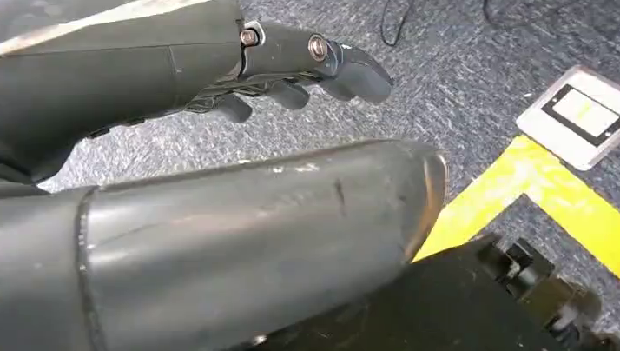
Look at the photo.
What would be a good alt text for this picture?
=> Close-up of dark, scuffed robotic hand parts above a carpeted floor marked with yellow tape.
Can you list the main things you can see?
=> Dark robotic hand parts, yellow tape, a pale rounded plate, a thin dark cable
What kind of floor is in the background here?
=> It looks like a speckled blue-grey carpet.
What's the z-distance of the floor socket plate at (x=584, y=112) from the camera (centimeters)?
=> 51.4 centimetres
